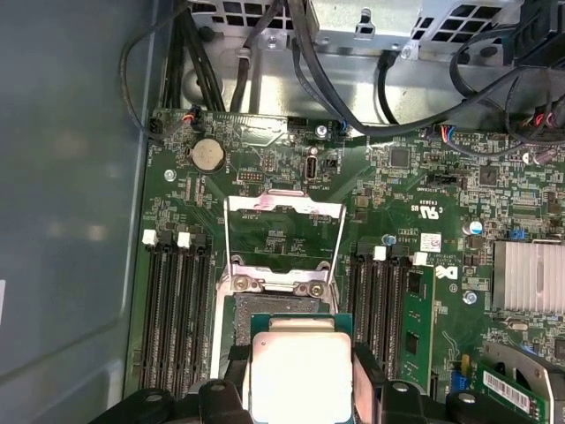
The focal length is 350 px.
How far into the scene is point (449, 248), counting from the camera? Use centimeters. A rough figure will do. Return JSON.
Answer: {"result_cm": 22}
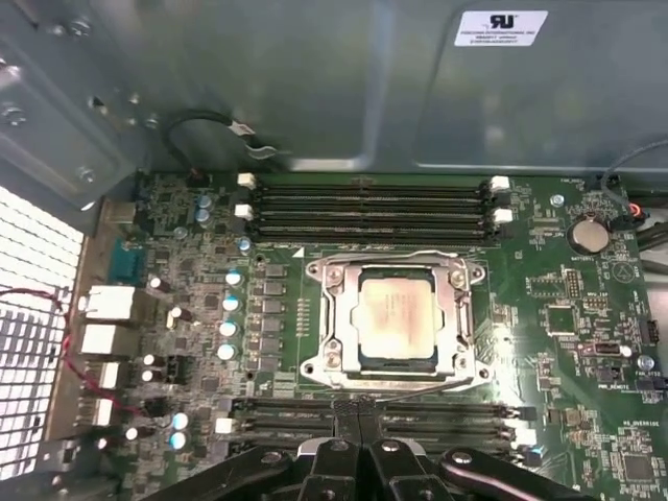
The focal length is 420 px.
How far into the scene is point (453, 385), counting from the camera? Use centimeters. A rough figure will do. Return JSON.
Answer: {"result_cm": 22}
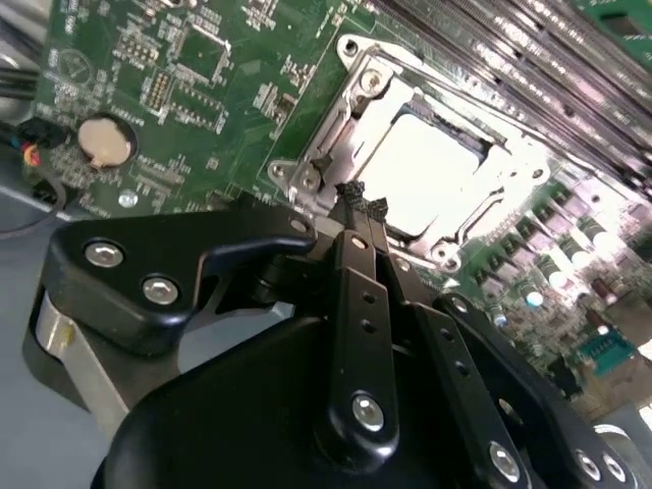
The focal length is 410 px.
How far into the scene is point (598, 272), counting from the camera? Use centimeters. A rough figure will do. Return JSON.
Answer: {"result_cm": 20}
